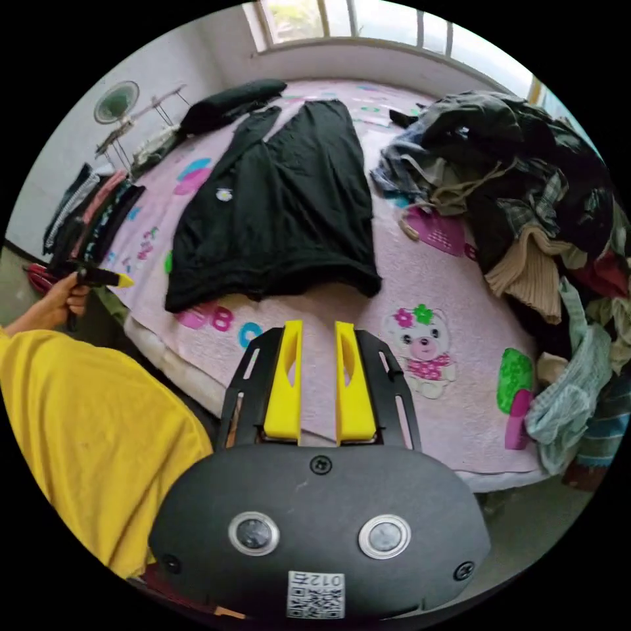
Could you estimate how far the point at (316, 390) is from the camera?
about 20.0 centimeters
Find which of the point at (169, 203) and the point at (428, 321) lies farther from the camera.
the point at (169, 203)
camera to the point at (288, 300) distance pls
about 22.9 centimeters
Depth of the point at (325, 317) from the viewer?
about 22.0 centimeters
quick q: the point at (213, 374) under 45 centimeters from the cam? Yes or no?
yes
